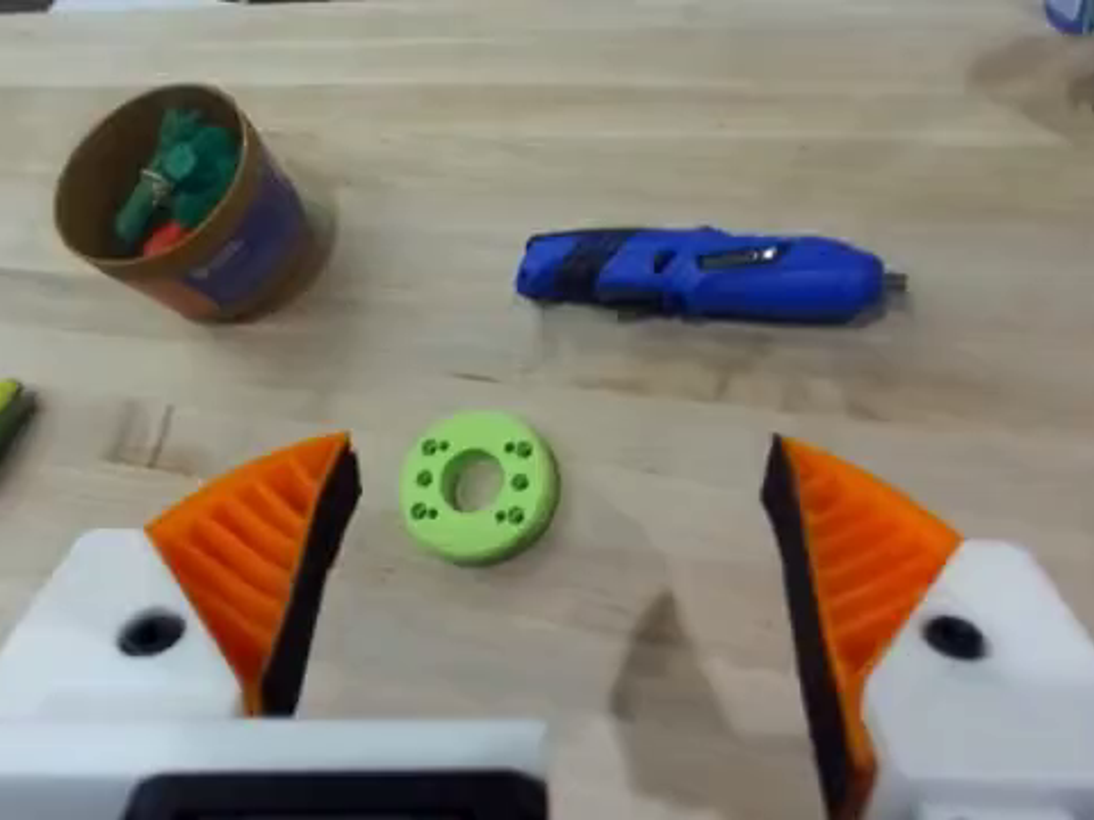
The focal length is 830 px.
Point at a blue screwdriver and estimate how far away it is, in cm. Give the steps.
Location: (696, 272)
Endpoints: (521, 264), (905, 282)
Apparent size = sqrt((905 - 521)^2 + (282 - 264)^2) = 384 px
Actual size: about 21.9 cm
Distance from the camera = focal length * actual size / apparent size = 830 * 21.9 / 384 = 47.3 cm
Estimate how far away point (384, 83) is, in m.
0.638
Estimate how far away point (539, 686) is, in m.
0.439
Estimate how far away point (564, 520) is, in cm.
46.9
